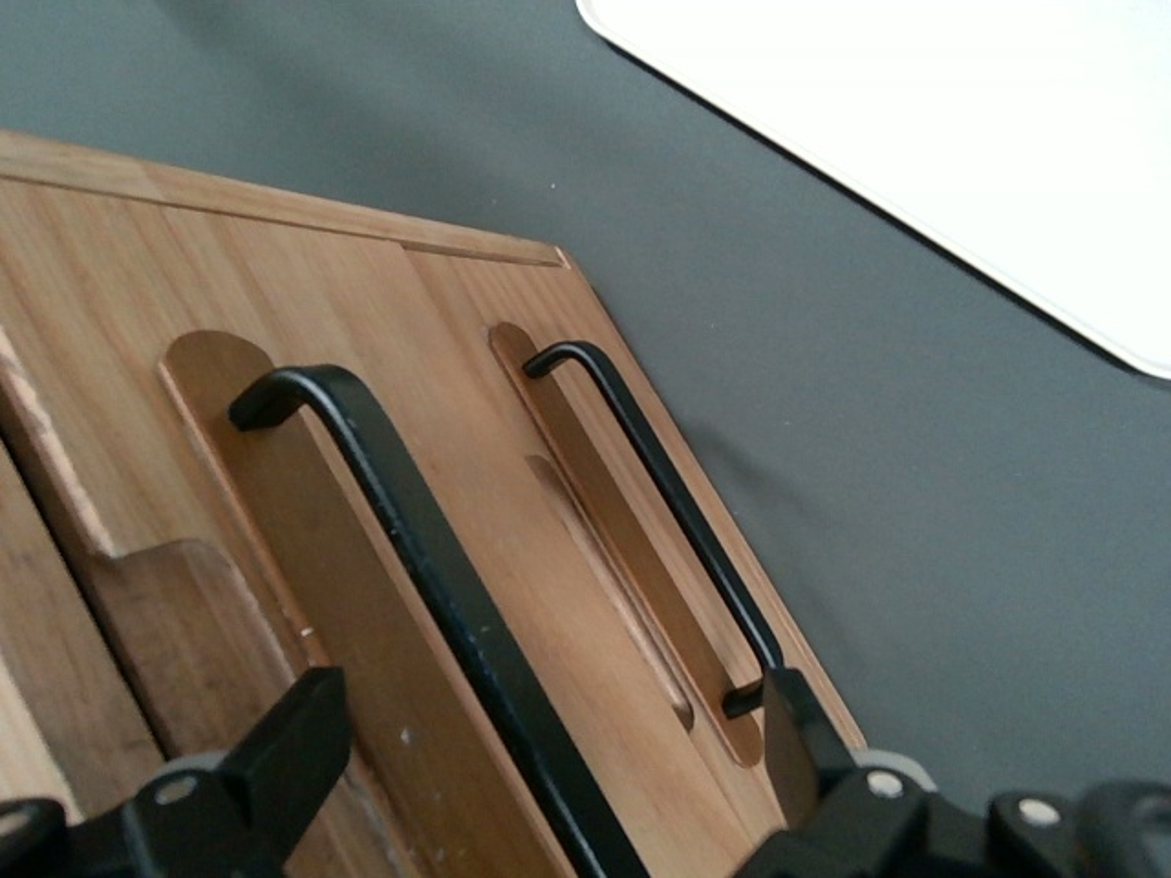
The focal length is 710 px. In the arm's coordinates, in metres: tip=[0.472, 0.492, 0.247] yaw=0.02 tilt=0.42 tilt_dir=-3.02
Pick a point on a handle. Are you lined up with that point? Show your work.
Handle: pixel (582, 822)
Spot straight below the gripper: (549, 682)
Gap right in the image ~ 0.015 m
Gap up in the image ~ -0.018 m
Image right, in the arm's axes = (cos(yaw), sin(yaw)) = (cos(0.02), sin(0.02)) = (1.000, 0.020)
Image up, in the arm's axes = (-sin(yaw), cos(yaw)) = (-0.020, 1.000)
Move = gap right * image right + gap up * image up = 0.015 * (1.000, 0.020) + (-0.018) * (-0.020, 1.000) = (0.015, -0.018) m
Target = tip + move = (0.472, 0.492) + (0.015, -0.018) = (0.487, 0.474) m
Distance to move = sqrt(0.015**2 + (-0.018)**2) = 0.023 m
Lined up (within 0.02 m)? 0.023 >= 0.02, so no
